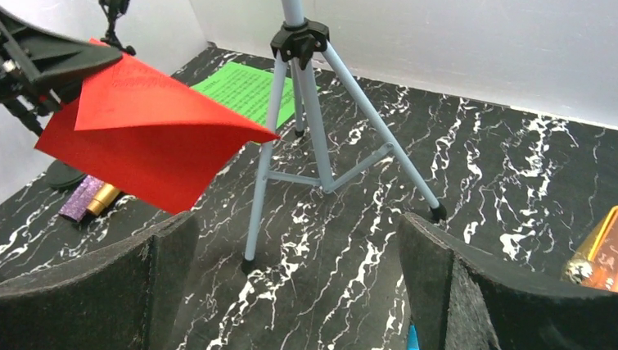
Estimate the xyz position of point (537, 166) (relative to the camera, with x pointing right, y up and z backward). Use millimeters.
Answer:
(361, 13, -551)

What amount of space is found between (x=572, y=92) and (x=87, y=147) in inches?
28.71

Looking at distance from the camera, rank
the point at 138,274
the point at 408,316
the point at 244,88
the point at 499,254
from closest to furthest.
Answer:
the point at 138,274, the point at 408,316, the point at 499,254, the point at 244,88

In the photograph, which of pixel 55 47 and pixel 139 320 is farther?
pixel 55 47

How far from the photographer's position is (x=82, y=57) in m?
0.359

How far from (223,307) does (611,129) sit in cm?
67.6

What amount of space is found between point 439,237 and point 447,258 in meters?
0.014

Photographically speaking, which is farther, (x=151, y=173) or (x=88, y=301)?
(x=151, y=173)

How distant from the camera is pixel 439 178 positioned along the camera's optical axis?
1.868 ft

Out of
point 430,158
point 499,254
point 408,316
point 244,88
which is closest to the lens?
point 408,316

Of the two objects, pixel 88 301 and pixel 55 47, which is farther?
pixel 55 47

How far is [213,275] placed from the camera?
522 mm

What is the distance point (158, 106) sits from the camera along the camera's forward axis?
0.344 metres

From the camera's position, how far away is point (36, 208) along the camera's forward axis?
2.242ft

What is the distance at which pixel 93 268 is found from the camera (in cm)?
8.4

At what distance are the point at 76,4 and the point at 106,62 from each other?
531mm

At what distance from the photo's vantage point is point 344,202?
0.568 meters

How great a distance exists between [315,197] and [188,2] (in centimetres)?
71.7

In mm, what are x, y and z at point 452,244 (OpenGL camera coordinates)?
(42, -20, -102)

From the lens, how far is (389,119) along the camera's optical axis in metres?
0.685

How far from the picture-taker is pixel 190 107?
343 mm

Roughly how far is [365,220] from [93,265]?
47.6cm

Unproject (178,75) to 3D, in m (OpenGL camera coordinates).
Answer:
(-0.343, 0.262, -0.935)
